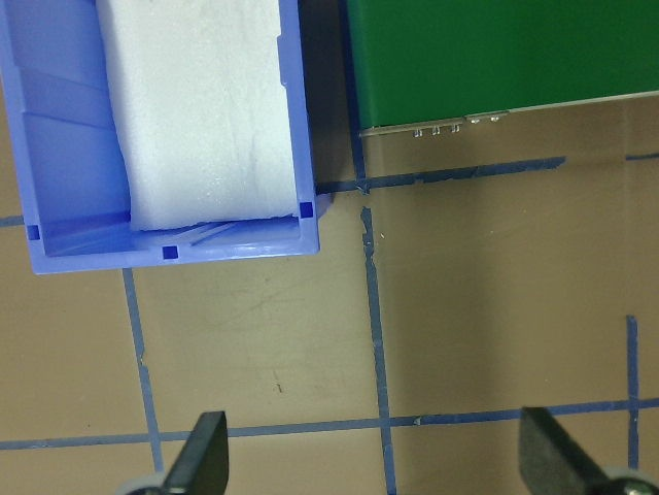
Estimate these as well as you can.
### Tell me how far the end effector's fingertips are from the blue bin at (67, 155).
A) 0.800 metres
B) 0.200 metres
C) 0.504 metres
D) 0.317 metres
D

